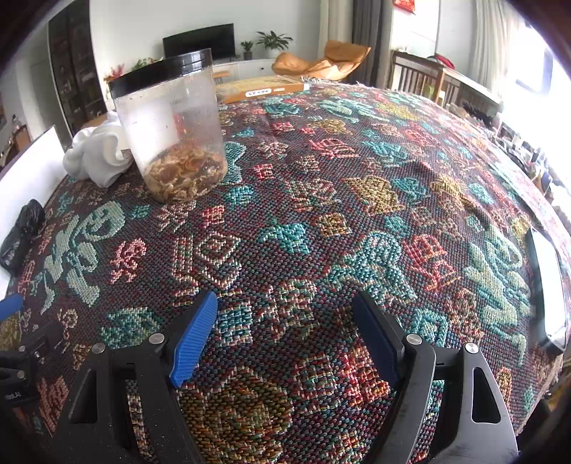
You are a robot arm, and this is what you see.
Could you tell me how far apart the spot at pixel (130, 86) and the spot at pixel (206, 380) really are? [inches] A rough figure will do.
7 in

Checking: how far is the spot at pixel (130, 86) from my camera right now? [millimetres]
96 mm

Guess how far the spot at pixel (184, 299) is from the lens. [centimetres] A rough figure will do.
13 cm

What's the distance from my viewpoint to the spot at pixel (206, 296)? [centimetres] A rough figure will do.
11 cm

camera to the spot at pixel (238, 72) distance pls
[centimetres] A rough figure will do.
207 cm

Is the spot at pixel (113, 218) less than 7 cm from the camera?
No

